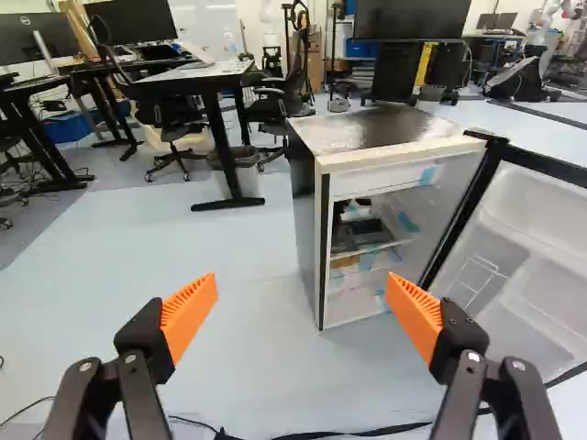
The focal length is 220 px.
How far is the point at x=366, y=400 from me, looking through this camera? (Unit: cm) Tell me briefly.
Answer: Maybe 77.6 centimeters.
camera to the point at x=528, y=378 distance pls
(Unit: cm) Tell me briefly.
Answer: Looks like 9.1 centimeters.
what is distance of the point at x=370, y=94 to the camera
(Unit: cm) Tell me briefly.
Answer: Close to 402.8 centimeters.
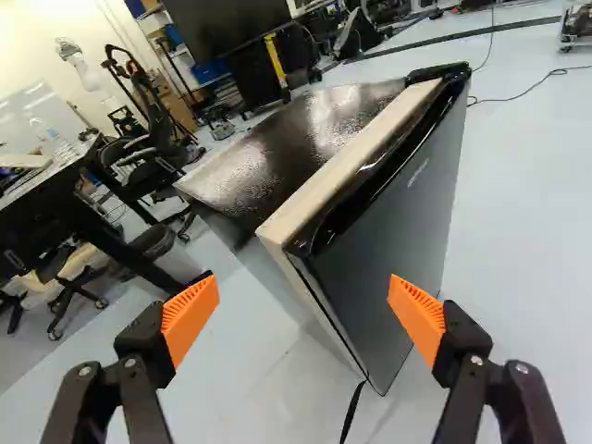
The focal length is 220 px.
How far is the fridge door at x=393, y=244 from me, looking through this camera? (Unit: cm) Tell me briefly.
Answer: Maybe 35.5 centimeters.
camera to the point at x=372, y=180 distance pls
(Unit: cm) Tell me briefly.
Answer: Looks like 27.7 centimeters.
what is distance of the point at x=510, y=35 to the camera
(Unit: cm) Tell me briefly.
Answer: Close to 262.0 centimeters.
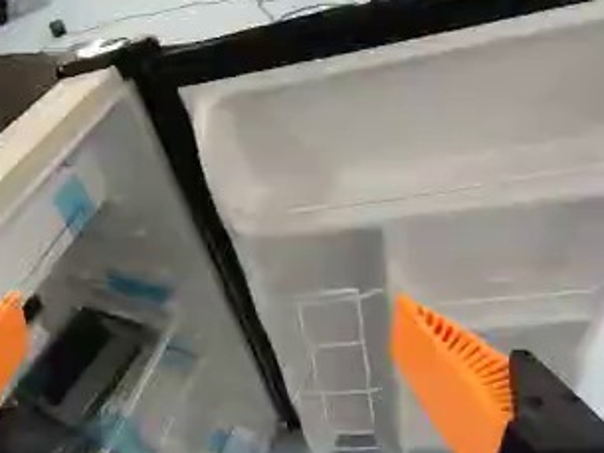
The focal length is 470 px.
How far is the point at x=10, y=198 from me, looking through this camera? (Unit: cm) Tell me briefly.
Answer: Maybe 30.7 centimeters.
camera to the point at x=317, y=56 distance pls
(Unit: cm) Tell me briefly.
Answer: Looks like 39.7 centimeters.
what is distance of the point at x=98, y=246 to the camera
(Unit: cm) Tell me briefly.
Answer: Close to 64.7 centimeters.
